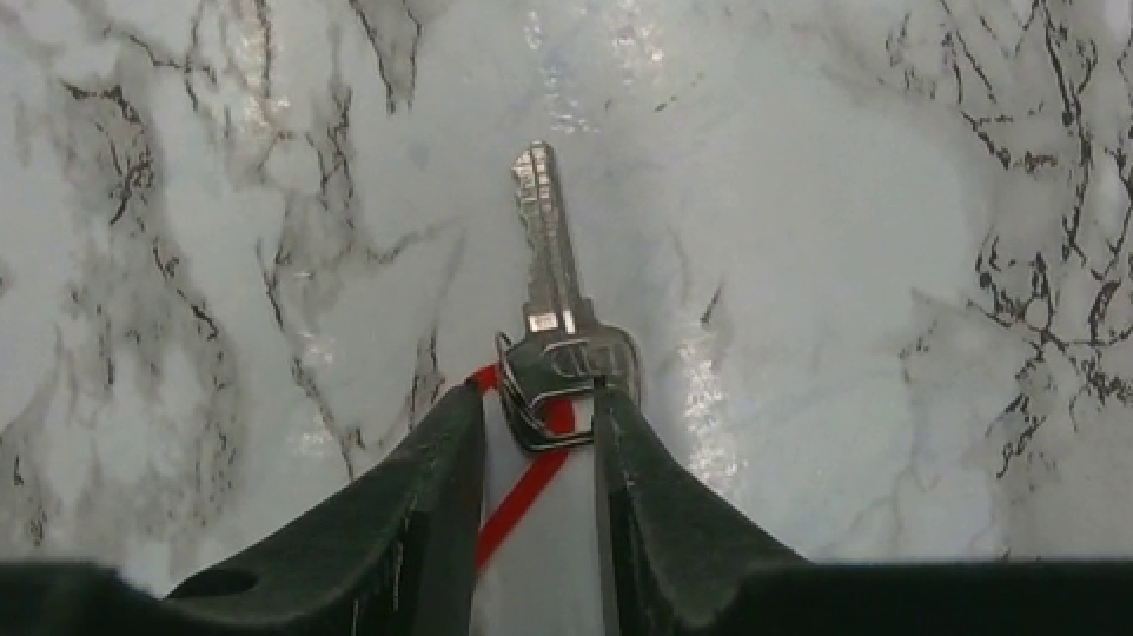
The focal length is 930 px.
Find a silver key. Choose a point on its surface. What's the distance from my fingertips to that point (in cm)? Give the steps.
Where the fingertips would meet: at (536, 410), depth ≈ 14.9 cm
Silver key: at (564, 354), depth ≈ 16.0 cm
Forward = object depth - fingertip depth = 16.0 - 14.9 = 1.1 cm
Right of the fingertips ≈ 0.4 cm
Down from the fingertips ≈ -0.8 cm
Distance = sqrt(forward^2 + right^2 + down^2) = sqrt(1.1^2 + 0.4^2 + (-0.8)^2) = 1.4 cm
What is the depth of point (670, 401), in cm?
16.1
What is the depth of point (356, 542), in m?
0.086
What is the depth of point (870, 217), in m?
0.160
